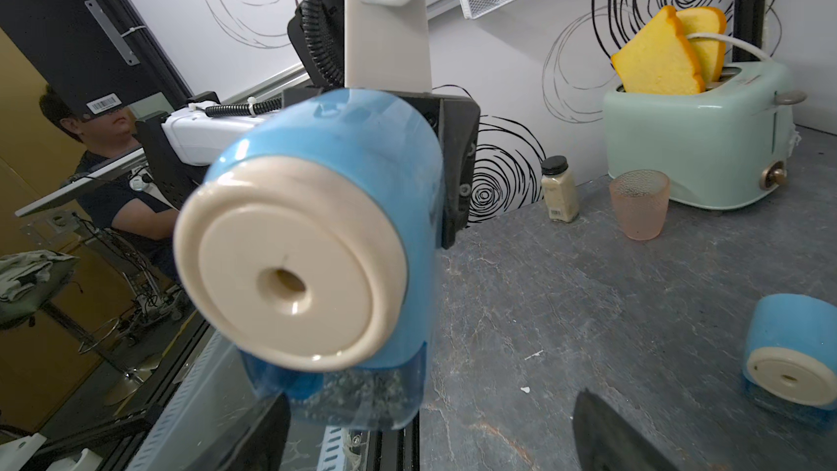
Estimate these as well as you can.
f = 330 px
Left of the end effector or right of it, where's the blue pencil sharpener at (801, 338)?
right
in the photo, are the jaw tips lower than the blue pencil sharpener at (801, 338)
yes
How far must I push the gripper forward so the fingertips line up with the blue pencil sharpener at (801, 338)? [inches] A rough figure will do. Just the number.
5
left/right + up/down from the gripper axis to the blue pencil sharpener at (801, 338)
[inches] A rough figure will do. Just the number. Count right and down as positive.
11, 4
